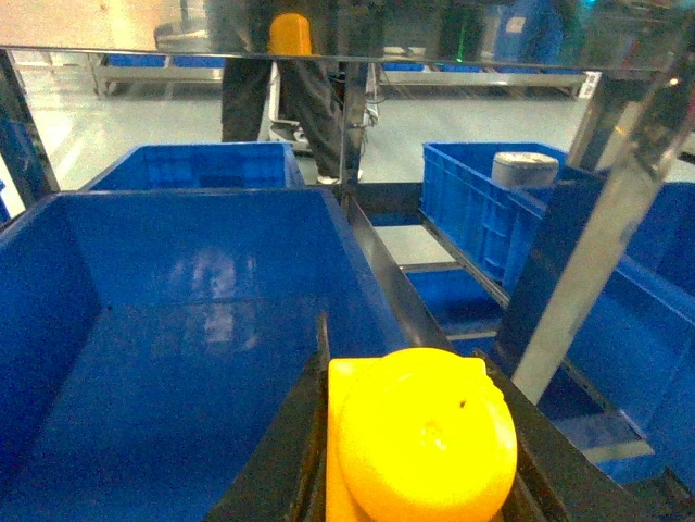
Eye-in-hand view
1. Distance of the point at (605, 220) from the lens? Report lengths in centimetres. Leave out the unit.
25.4
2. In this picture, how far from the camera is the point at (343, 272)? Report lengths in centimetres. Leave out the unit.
45.6
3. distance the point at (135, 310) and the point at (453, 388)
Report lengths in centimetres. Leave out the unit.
64.5
